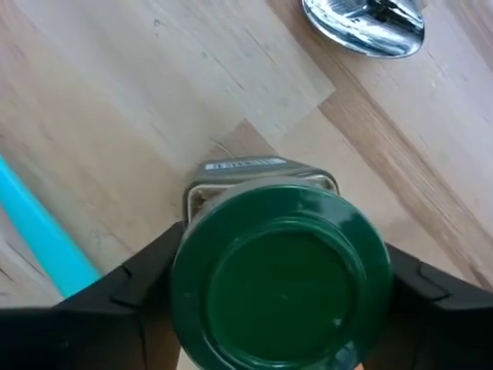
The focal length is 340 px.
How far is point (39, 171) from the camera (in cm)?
16.0
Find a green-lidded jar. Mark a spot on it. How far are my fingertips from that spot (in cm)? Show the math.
Where the fingertips would meet: pixel (268, 240), depth ≈ 10.9 cm
Green-lidded jar: pixel (281, 273), depth ≈ 6.8 cm
Ahead = object depth - fingertip depth = 6.8 - 10.9 = -4.1 cm
Right of the fingertips ≈ -0.1 cm
Down from the fingertips ≈ 0.0 cm
Distance = √(ahead² + right² + down²) = √((-4.1)² + (-0.1)² + 0.0²) = 4.1 cm
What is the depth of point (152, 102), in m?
0.160
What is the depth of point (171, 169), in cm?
16.5
